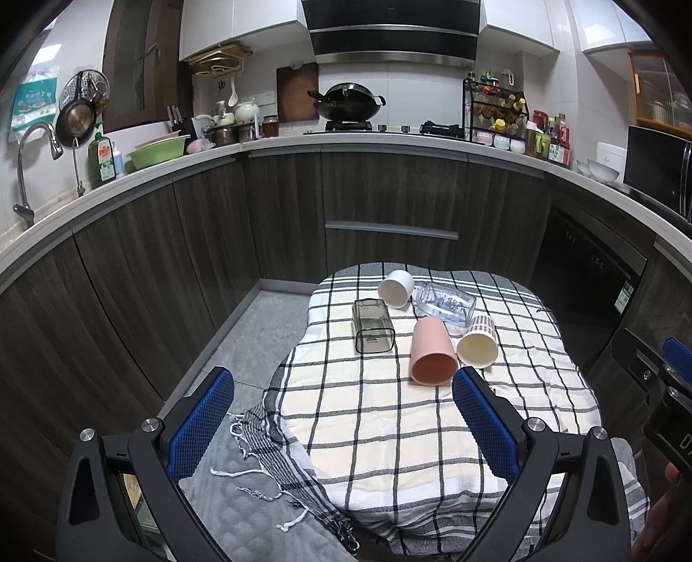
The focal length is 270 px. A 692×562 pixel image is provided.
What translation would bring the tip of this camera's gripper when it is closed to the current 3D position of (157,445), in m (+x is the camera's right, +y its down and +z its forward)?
(-0.057, 0.012, -0.074)

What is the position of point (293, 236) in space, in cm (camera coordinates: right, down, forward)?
(-24.0, -27.4, 123.0)

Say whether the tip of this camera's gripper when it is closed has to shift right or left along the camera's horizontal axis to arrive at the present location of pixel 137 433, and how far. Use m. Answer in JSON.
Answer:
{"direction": "left", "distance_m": 0.064}

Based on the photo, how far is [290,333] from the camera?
47.61 inches

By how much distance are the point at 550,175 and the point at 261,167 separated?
1.261m

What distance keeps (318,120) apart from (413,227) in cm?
92.8

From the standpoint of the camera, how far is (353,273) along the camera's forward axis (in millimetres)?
686

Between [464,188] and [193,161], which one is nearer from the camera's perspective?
[193,161]

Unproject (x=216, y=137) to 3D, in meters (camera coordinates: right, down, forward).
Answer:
(-0.796, -0.979, 1.310)

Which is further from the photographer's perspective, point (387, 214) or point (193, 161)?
point (387, 214)

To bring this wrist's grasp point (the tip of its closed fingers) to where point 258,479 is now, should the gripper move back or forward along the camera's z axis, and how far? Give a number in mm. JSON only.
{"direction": "forward", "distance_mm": 97}

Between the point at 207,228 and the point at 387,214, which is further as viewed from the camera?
the point at 387,214

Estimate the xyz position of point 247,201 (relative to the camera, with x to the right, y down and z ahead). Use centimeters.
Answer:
(-46.3, -44.5, 117.1)

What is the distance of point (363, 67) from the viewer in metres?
1.118

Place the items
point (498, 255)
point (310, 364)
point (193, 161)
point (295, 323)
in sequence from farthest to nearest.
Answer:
point (295, 323) → point (498, 255) → point (193, 161) → point (310, 364)

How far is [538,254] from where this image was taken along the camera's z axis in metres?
0.961

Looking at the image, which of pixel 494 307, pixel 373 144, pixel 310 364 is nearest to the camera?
pixel 310 364

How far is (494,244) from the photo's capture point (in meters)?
1.027

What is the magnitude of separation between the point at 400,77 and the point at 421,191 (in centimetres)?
82.8

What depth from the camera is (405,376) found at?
1.346 feet

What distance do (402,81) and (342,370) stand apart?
5.072 feet

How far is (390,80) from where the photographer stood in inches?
44.69

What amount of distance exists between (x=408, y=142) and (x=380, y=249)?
1.609ft

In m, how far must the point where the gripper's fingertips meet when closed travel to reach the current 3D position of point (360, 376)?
0.301

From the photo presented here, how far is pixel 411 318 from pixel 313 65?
1570 millimetres

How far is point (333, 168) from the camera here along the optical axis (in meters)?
1.006

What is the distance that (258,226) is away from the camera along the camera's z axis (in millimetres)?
1238
